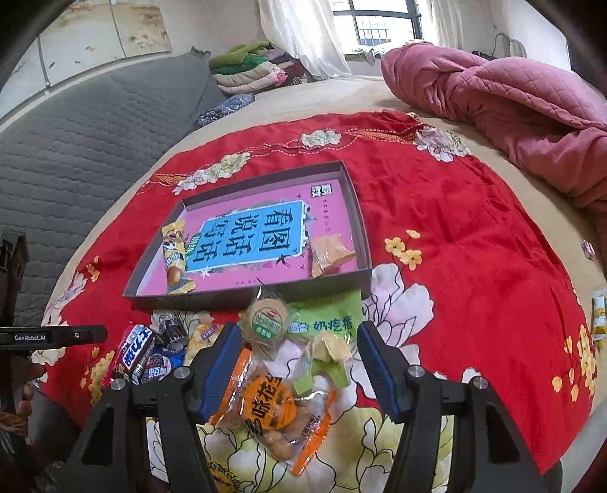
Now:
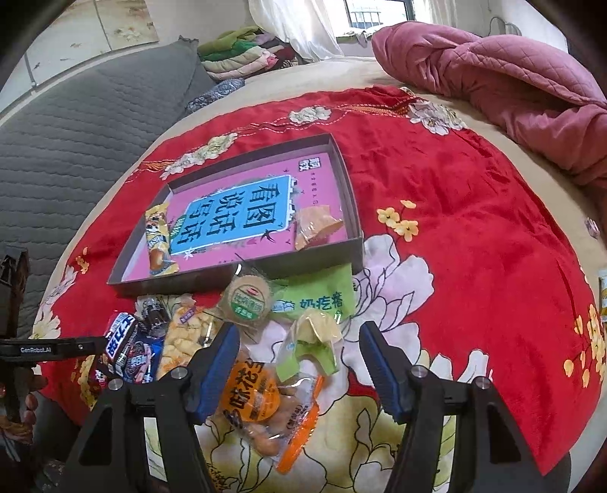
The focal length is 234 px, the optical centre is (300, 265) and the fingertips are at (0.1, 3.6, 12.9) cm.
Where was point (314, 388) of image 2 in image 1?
[326, 401]
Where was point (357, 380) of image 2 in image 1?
[364, 393]
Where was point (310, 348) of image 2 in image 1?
[323, 365]
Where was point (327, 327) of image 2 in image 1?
[339, 347]
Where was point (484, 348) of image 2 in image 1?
[478, 367]
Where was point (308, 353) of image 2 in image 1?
[321, 369]
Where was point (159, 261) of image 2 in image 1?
[176, 278]
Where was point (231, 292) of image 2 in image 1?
[253, 314]
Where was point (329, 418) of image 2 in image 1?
[339, 426]
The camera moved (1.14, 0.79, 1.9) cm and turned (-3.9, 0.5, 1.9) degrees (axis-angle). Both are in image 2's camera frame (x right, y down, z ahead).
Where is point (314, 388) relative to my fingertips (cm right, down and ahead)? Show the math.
Same point in image 1: (326, 401)
Lens distortion: too large to triangulate
Estimated depth ≈ 13.3 cm
Right of the camera ≈ 0.8 cm
Down from the camera ≈ 7.8 cm
Offset = (right, down, depth) - fingertips = (0.8, 7.8, 13.3) - (0.1, 3.6, 12.9) = (0.7, 4.2, 0.4) cm
Between the fingers? no
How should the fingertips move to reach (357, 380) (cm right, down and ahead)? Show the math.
Same point in image 1: (364, 393)
Lens distortion: too large to triangulate
Estimated depth ≈ 13.1 cm
Right of the camera ≈ 3.5 cm
Down from the camera ≈ 7.2 cm
Offset = (right, down, depth) - fingertips = (3.5, 7.2, 13.1) - (0.1, 3.6, 12.9) = (3.4, 3.6, 0.2) cm
Between the fingers? no
